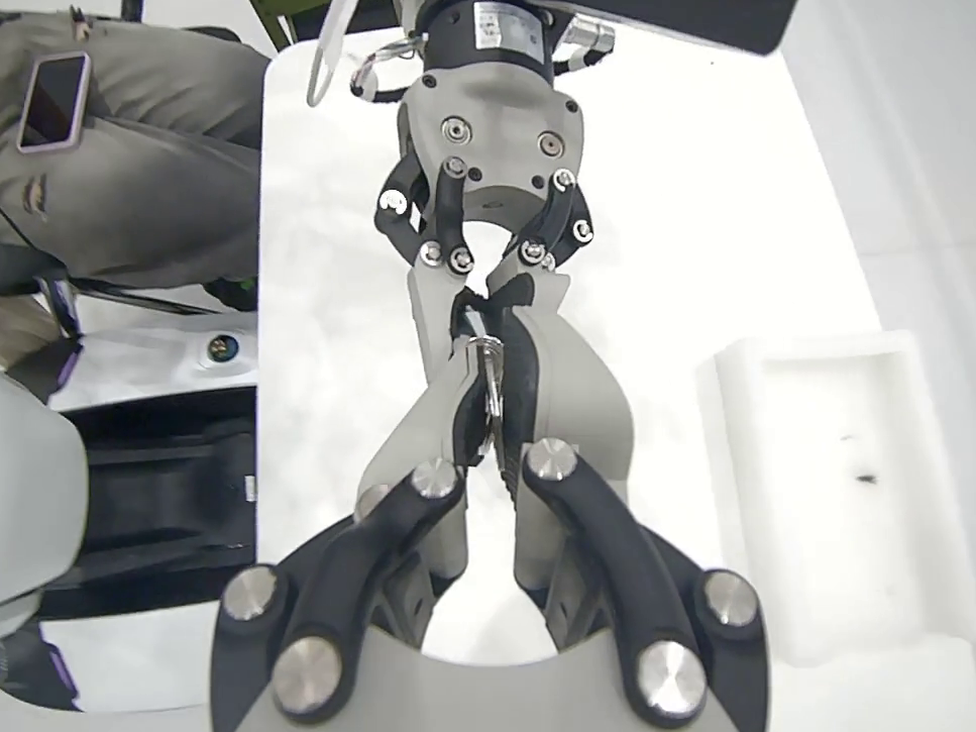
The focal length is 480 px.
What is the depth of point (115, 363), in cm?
75.7
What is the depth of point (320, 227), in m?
0.497
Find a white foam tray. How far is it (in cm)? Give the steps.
Pixel: (832, 476)
Opposite edges: (814, 339), (862, 650)
Size in the image = sqrt((862 - 814)^2 + (650 - 339)^2) = 315 px
Physical size: about 25.9 cm
Distance from the camera = focal length * physical size / size in the image = 480 * 25.9 / 315 = 39.5 cm
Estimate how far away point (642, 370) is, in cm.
45.0
